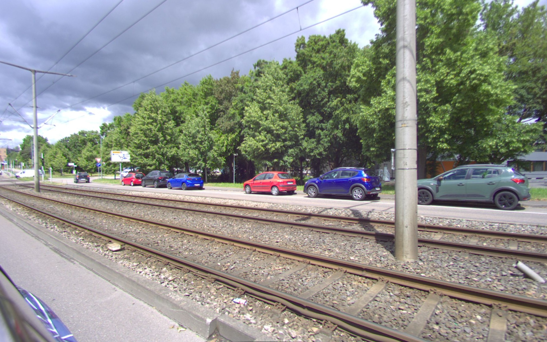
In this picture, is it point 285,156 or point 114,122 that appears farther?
point 114,122

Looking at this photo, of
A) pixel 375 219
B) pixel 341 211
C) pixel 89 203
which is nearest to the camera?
pixel 375 219

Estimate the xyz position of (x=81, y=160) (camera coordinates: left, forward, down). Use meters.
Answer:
(48.52, 73.25, -2.47)

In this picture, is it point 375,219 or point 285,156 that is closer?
point 375,219

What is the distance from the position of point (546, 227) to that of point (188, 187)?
21.2 metres

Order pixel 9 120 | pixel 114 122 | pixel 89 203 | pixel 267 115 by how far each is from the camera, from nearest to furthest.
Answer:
pixel 89 203, pixel 267 115, pixel 9 120, pixel 114 122

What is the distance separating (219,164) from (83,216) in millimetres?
18970

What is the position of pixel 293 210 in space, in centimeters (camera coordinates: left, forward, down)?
(-89, 1025, 141)

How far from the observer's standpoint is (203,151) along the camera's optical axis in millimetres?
28063

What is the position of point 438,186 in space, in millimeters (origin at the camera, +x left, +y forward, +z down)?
(-6636, 11174, 617)

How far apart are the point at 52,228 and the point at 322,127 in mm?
22627

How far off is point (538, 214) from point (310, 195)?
891 centimetres

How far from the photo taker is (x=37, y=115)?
24614 mm

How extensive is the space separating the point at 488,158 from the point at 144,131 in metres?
34.3

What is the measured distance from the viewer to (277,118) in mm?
20609

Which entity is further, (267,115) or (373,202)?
(267,115)

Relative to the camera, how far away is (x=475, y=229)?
6273 mm

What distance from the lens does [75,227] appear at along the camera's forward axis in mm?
8557

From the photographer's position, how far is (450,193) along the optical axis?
10937 millimetres

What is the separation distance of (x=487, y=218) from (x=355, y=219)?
3.87m

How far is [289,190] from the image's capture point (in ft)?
56.2

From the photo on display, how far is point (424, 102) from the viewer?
13642mm

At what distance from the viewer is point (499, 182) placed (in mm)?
9942
